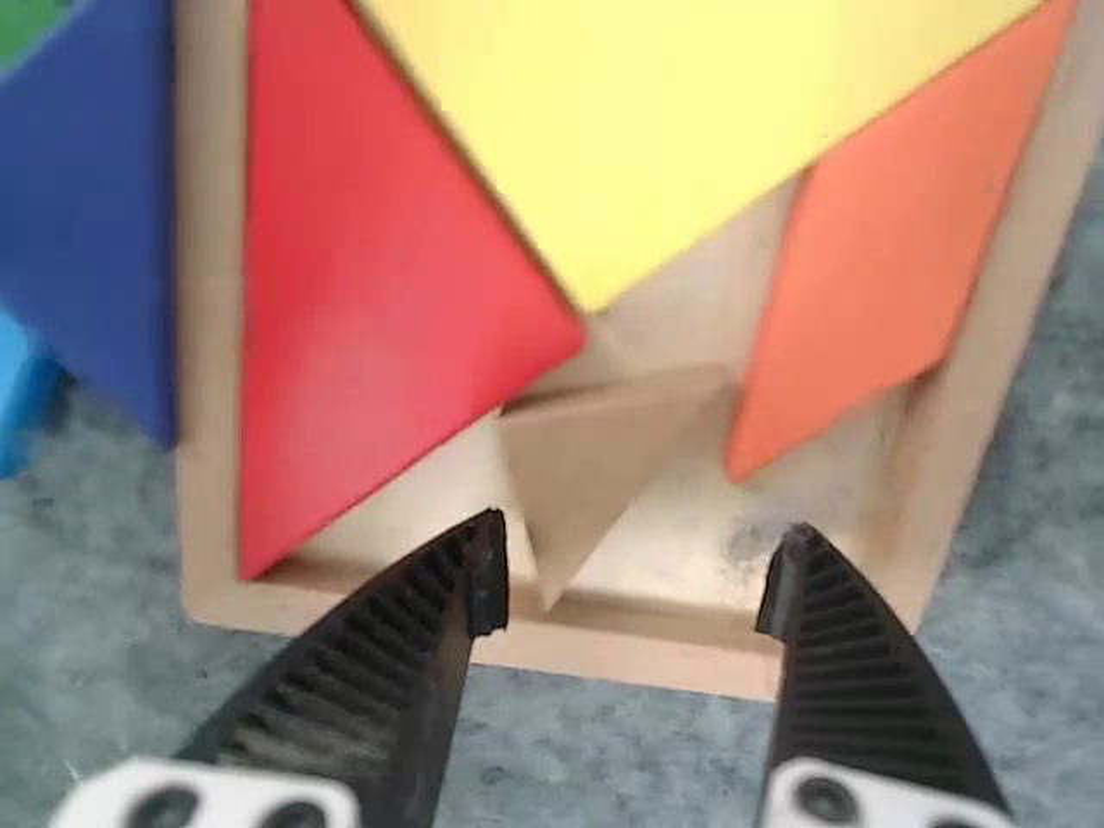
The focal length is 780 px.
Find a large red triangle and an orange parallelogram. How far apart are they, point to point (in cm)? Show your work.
Large red triangle: at (382, 294), depth ≈ 12.4 cm
Orange parallelogram: at (880, 278), depth ≈ 11.6 cm
Gap in the image plane ≈ 7.5 cm
Depth gap = 12.4 - 11.6 = 0.8 cm
Total distance = sqrt(gap in the image plane^2 + depth gap^2) = sqrt(7.5^2 + 0.8^2) = 7.5 cm
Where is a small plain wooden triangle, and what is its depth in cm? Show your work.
Pixel: (595, 456)
Edges: (531, 392), (639, 496)
Apparent size = sqrt((639 - 531)^2 + (496 - 392)^2) = 150 px
True size ≈ 2.5 cm
Depth = focal length * true size / apparent size = 780 * 2.5 / 150 = 13.0 cm
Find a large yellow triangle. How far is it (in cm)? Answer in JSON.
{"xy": [690, 121], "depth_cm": 11.2}
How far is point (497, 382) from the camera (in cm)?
12.6
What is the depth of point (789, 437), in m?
0.126
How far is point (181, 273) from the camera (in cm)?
12.4
